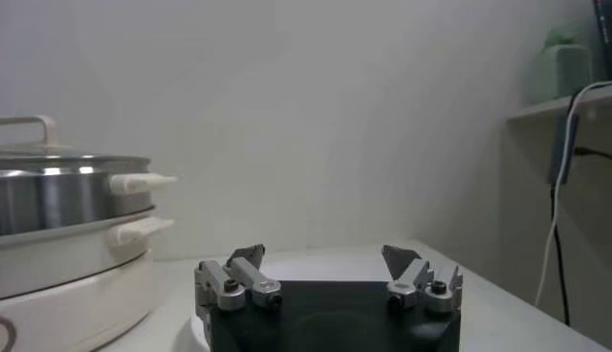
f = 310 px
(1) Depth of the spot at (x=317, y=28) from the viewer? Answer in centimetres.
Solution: 73.2
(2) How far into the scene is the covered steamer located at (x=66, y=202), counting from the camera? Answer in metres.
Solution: 0.324
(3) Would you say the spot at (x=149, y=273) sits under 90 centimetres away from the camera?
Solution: Yes
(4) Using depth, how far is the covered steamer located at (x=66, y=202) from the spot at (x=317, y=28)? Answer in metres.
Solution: 0.619
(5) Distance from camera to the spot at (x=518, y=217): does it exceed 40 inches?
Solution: No
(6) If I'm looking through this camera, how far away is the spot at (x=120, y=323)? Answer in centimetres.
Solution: 37.4
